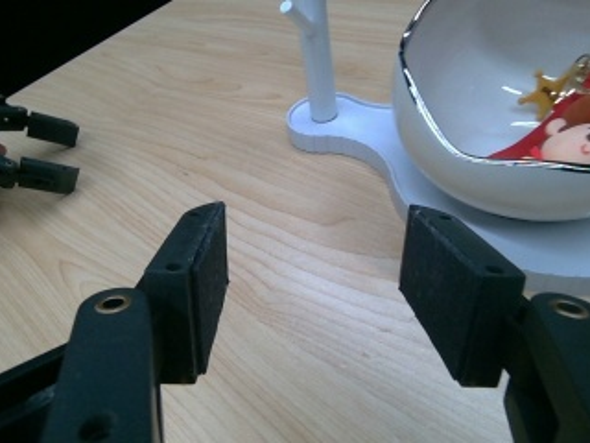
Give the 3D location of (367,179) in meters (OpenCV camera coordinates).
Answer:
(0.048, -0.028, 0.269)

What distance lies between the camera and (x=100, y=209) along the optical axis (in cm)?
30.0

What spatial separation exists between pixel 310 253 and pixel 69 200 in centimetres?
20.9

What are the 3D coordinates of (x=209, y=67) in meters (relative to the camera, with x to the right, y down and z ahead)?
(-0.091, -0.164, 0.423)

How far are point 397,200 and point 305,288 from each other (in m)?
0.077

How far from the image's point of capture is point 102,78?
46.0cm

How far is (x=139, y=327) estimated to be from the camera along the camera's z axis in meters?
0.061

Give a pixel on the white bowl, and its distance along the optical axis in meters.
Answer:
(483, 139), 0.243 meters

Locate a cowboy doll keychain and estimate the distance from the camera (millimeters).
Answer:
(581,139), 187 millimeters

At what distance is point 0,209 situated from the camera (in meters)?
0.324

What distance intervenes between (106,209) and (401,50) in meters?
0.232

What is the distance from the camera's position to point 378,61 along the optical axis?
0.367m

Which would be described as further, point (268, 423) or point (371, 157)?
point (371, 157)

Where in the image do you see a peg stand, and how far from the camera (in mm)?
(318, 63), 267 mm

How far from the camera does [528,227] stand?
0.206 m

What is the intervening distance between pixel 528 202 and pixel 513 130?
0.095m

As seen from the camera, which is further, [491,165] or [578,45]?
[578,45]

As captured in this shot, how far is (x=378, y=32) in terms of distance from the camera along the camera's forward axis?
40.7cm

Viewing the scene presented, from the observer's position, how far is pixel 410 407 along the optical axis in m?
0.173

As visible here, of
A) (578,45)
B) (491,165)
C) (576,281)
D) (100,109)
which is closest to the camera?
(491,165)
